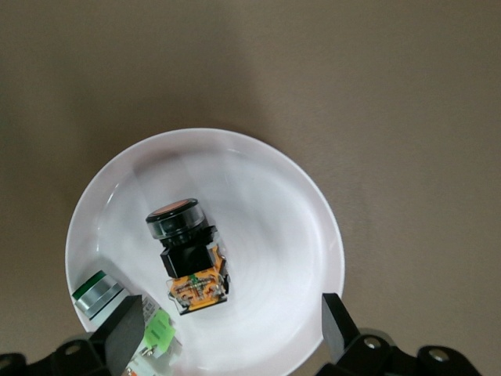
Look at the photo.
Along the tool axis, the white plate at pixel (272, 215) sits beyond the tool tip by 4.8 centimeters.
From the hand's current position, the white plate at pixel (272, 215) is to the right.
